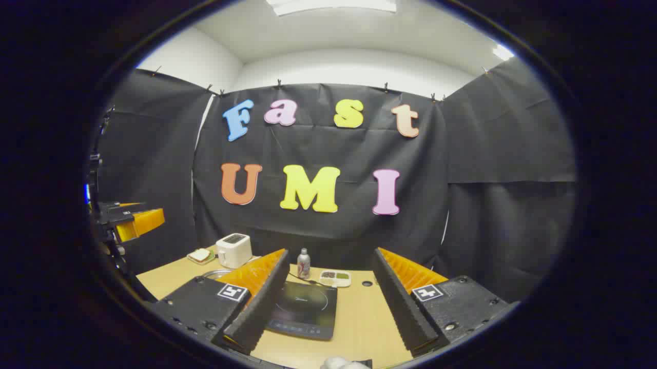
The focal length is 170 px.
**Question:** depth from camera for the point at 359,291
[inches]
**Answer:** The camera is 23.5 in from the point at 359,291.

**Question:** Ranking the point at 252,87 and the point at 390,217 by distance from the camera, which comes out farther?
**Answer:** The more distant is the point at 252,87.

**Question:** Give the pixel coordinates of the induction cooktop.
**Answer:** 304,309

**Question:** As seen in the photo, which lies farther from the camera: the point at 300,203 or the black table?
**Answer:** This image doesn't seem to have a black table in it.

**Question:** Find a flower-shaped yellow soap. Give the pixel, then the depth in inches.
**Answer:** No flower-shaped yellow soap in view, so I can't say.

